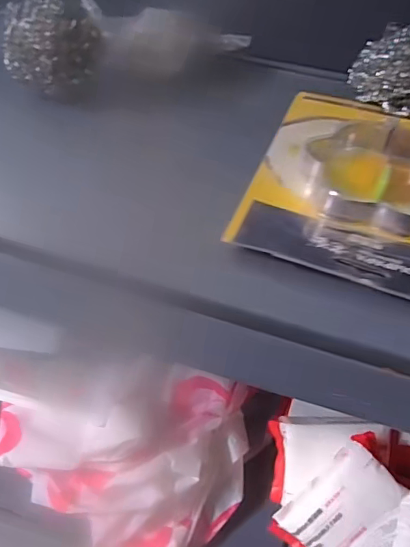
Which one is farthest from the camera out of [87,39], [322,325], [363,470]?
[363,470]

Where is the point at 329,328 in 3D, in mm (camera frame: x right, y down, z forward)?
(60, 28, 234)

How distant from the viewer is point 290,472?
0.525m

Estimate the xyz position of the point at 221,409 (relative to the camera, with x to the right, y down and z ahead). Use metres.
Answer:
(0.020, 0.164, 0.547)

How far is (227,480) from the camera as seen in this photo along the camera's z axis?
526 millimetres

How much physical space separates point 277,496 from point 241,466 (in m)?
0.056

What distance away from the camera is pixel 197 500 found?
0.503 meters

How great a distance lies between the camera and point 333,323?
0.768 feet

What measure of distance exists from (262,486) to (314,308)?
0.407m

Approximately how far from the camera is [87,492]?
1.606ft

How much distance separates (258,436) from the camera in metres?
0.583

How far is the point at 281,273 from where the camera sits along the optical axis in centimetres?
24.8

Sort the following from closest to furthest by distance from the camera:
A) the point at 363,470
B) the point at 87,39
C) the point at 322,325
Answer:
1. the point at 322,325
2. the point at 87,39
3. the point at 363,470

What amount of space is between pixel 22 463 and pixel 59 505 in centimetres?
6.4

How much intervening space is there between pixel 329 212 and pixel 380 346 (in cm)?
8.9

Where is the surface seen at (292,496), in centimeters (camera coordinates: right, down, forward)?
(10.0, 25.7, 51.7)

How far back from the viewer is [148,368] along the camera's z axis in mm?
552

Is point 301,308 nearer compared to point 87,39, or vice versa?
point 301,308

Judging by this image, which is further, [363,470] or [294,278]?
[363,470]

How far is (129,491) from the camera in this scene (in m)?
0.473

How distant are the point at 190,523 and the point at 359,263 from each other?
38.4cm

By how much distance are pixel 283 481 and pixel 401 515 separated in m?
0.229
